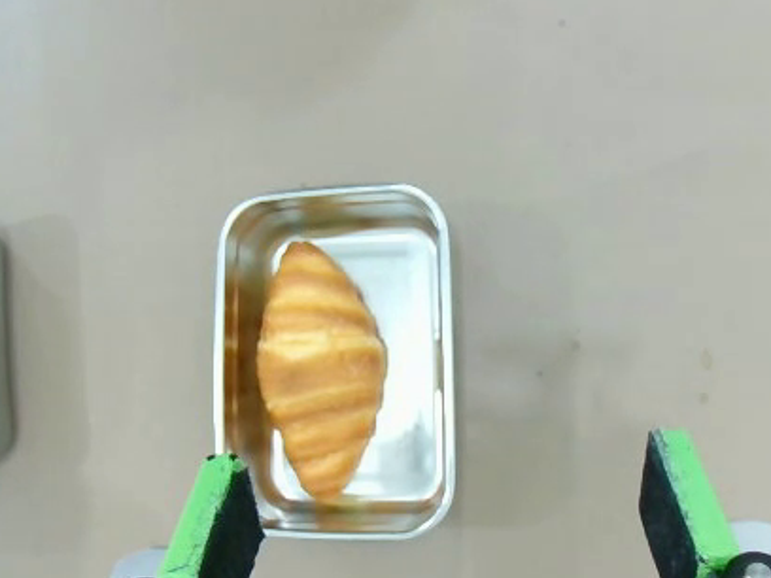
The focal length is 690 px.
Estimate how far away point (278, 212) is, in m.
0.373
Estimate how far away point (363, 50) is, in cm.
43.0
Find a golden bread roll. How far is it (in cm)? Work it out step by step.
Location: (320, 354)
Opposite edges: (321, 250), (321, 497)
Apparent size = 497 - 250 = 247 px
Actual size ≈ 13.9 cm
Distance = focal length * actual size / apparent size = 690 * 13.9 / 247 = 38.8 cm
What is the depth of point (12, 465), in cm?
42.4
